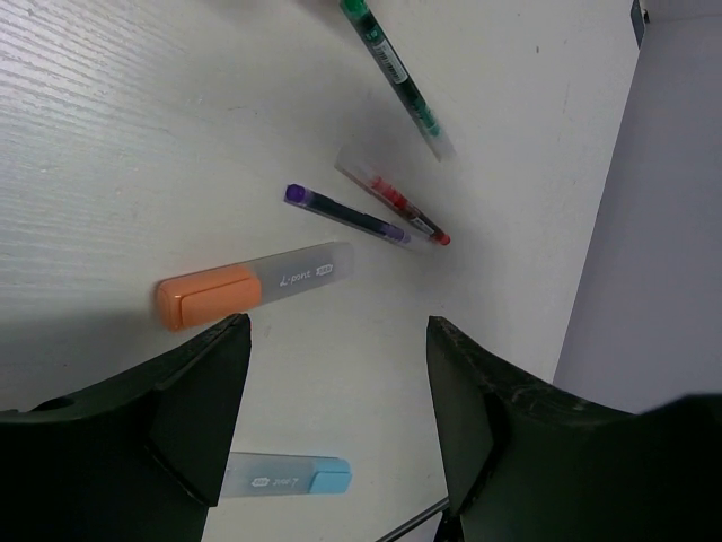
Planning a pinch grasp: is the orange marker seen at (192, 299) narrower than the 0.9 cm finger gap?
a. No
b. Yes
=> a.
Which has the larger depth value, the green pen seen at (430, 134) or the orange marker seen at (192, 299)?
a. the orange marker
b. the green pen
=> b.
